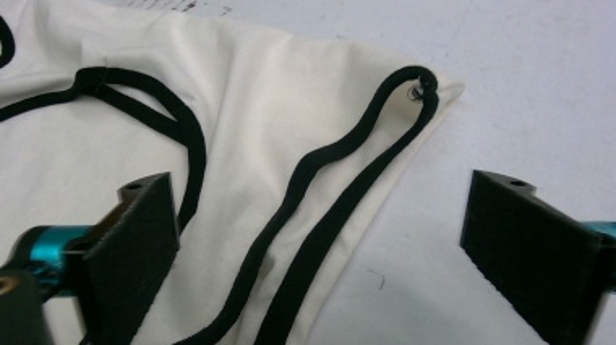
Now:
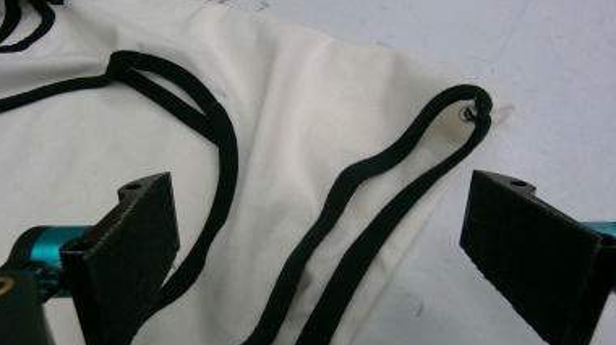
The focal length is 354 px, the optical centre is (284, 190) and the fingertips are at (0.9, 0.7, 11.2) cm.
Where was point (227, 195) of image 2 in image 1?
[196, 191]
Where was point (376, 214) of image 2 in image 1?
[337, 197]
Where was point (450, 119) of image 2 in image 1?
[400, 100]
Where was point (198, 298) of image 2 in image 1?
[168, 290]
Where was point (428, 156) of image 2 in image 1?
[385, 137]
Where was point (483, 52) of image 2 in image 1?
[438, 37]
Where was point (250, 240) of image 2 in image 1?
[213, 230]
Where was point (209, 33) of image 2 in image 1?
[173, 40]
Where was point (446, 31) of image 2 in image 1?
[400, 20]
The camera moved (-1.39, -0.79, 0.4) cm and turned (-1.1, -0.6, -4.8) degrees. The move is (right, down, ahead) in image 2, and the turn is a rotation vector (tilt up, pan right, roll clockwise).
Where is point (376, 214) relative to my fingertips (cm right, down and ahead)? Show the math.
Match in image 1: (337, 197)
Lens distortion: small
With the camera's turn undone = (337, 197) rotated by (1.1, 0.6, 4.8) degrees = (340, 195)
Shift in x = 340 - 376 = -36 px
Pixels from centre = 340 - 284 = 56 px
Depth = (focal length * move right - pixels from centre * move ahead) / shift = (354 * (-1.39) - 56 * 0.4) / (-36) = (-492.06 - 22.4) / (-36) = -514.46 / (-36) = 14.3 cm
Right of the camera = (x - centre x) * depth / focal length = (376 - 284) * 14.3 / 354 = 3.7 cm
Down from the camera = (y - centre y) * depth / focal length = (214 - 190) * 14.3 / 354 = 1.0 cm
Offset = (right, down, depth) - fingertips = (3.7, 1.0, 14.3) - (0.9, 0.7, 11.2) = (2.8, 0.3, 3.1) cm
Between the fingers? no
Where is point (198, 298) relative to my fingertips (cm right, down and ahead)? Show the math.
Match in image 1: (168, 290)
Lens distortion: small
With the camera's turn undone = (168, 290) rotated by (1.1, 0.6, 4.8) degrees = (165, 273)
Shift in x = 165 - 198 = -33 px
Pixels from centre = 165 - 284 = -119 px
Depth = (focal length * move right - pixels from centre * move ahead) / shift = (354 * (-1.39) - (-119) * 0.4) / (-33) = (-492.06 - (-47.6)) / (-33) = -444.46 / (-33) = 13.5 cm
Right of the camera = (x - centre x) * depth / focal length = (198 - 284) * 13.5 / 354 = -3.3 cm
Down from the camera = (y - centre y) * depth / focal length = (298 - 190) * 13.5 / 354 = 4.1 cm
Offset = (right, down, depth) - fingertips = (-3.3, 4.1, 13.5) - (0.9, 0.7, 11.2) = (-4.2, 3.4, 2.3) cm
Between the fingers? no
